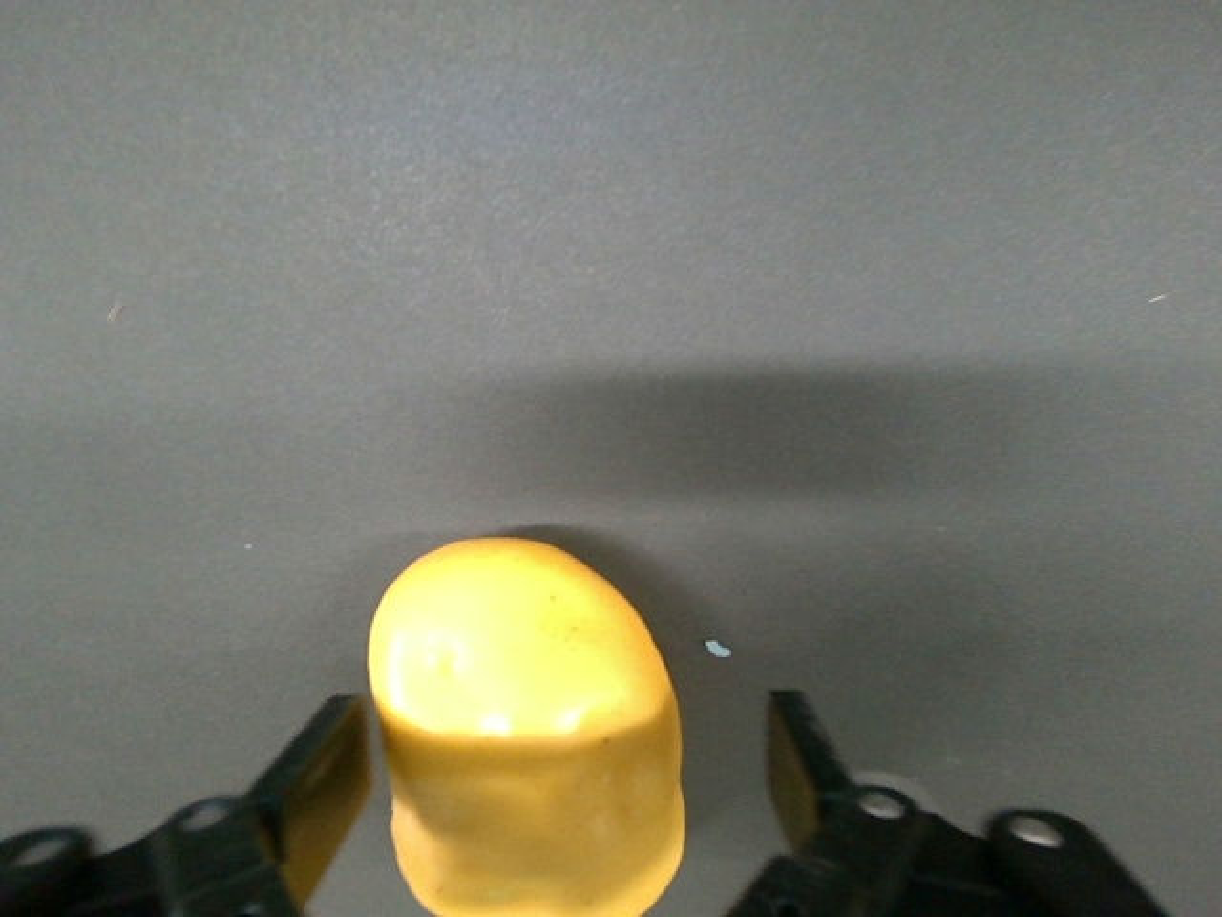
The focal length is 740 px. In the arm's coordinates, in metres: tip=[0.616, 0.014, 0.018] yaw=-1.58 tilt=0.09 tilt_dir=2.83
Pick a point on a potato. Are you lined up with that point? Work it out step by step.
Potato: at (526, 736)
Spot straight below the gripper: (570, 746)
Error right in the image ≈ -0.005 m
Error up in the image ≈ 0.020 m
Image right, in the arm's axes = (cos(yaw), sin(yaw)) = (cos(-1.58), sin(-1.58)) = (-0.009, -1.000)
Image up, in the arm's axes = (-sin(yaw), cos(yaw)) = (1.000, -0.009)
Move = error right * image right + error up * image up = -0.005 * (-0.009, -1.000) + 0.020 * (1.000, -0.009) = (0.020, 0.005) m
Target = tip + move = (0.616, 0.014) + (0.020, 0.005) = (0.636, 0.019) m
Distance to move = sqrt(0.020^2 + 0.005^2) = 0.021 m
Lined up (within 0.02 m)? 0.021 >= 0.02, so no
